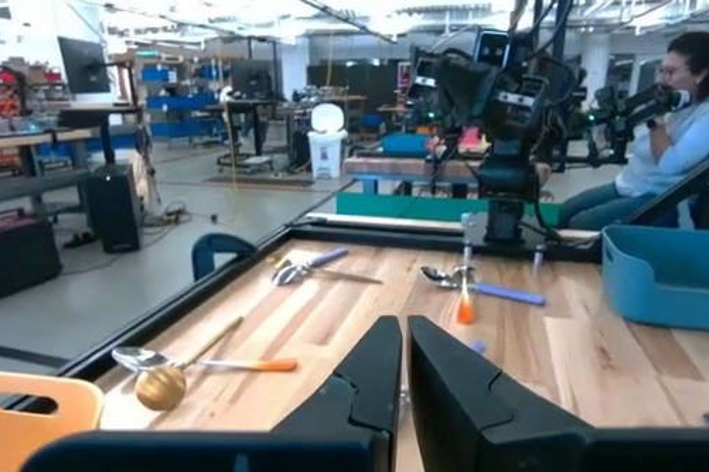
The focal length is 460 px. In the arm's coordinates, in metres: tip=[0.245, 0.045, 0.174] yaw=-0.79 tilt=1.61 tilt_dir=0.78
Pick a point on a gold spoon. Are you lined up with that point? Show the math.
Gold spoon: at (159, 380)
Going straight down, the gripper lands: below the image
Gap right in the image ≈ -0.183 m
Gap up in the image ≈ 0.239 m
Image right, in the arm's axes = (cos(yaw), sin(yaw)) = (cos(-0.79), sin(-0.79)) = (0.704, -0.710)
Image up, in the arm's axes = (-sin(yaw), cos(yaw)) = (0.710, 0.704)
Move = gap right × image right + gap up × image up = -0.183 × (0.704, -0.710) + 0.239 × (0.710, 0.704) = (0.041, 0.298) m
New position = tip + move = (0.245, 0.045) + (0.041, 0.298) = (0.286, 0.343) m
Length of the move = √(0.041² + 0.298²) = 0.301 m
Lined up (within 0.02 m)? 0.301 ≥ 0.02, so no
